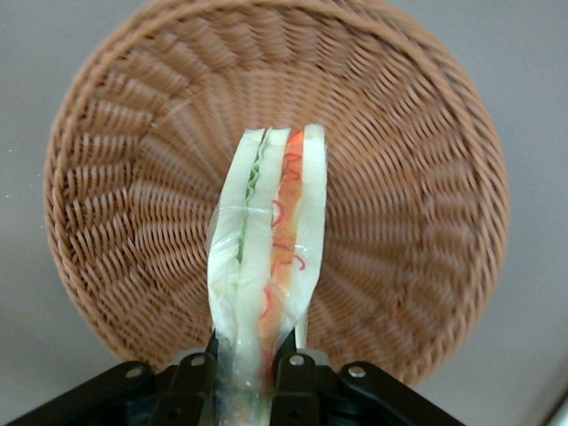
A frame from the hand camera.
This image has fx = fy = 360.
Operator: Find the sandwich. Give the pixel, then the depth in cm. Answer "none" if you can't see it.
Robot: 268,260, 14.1 centimetres
